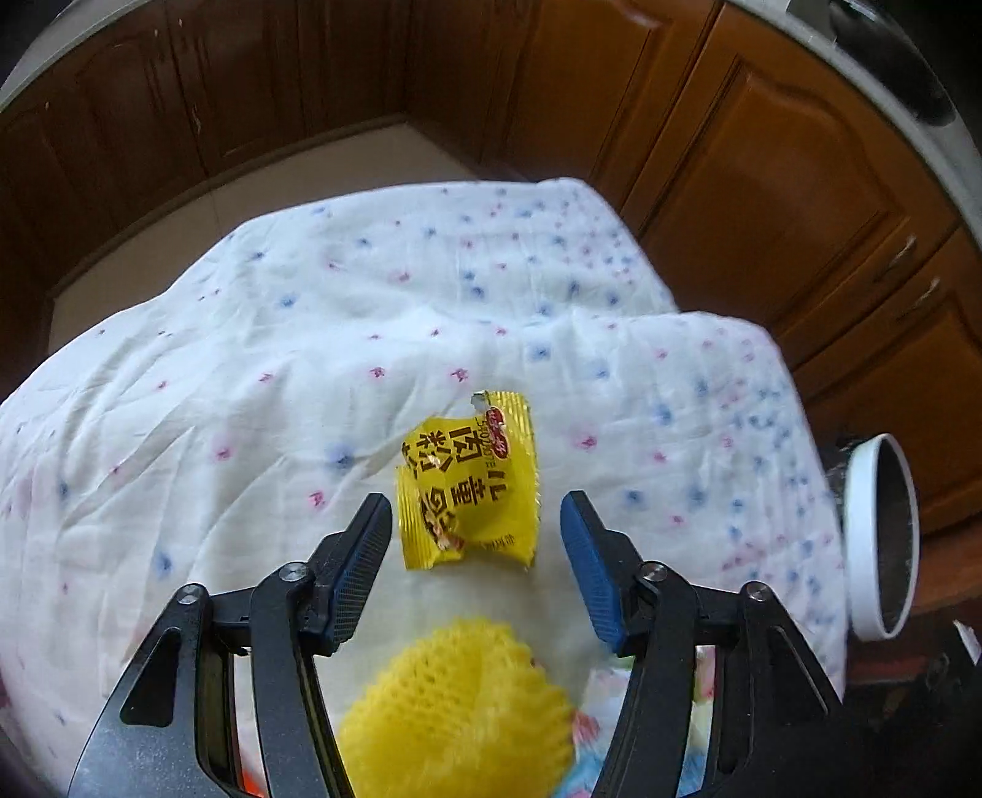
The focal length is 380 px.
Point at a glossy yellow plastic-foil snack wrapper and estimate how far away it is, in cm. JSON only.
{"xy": [470, 485], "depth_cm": 12.0}
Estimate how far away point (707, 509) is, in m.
0.171
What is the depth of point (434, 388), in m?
0.176
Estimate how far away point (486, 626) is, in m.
0.104
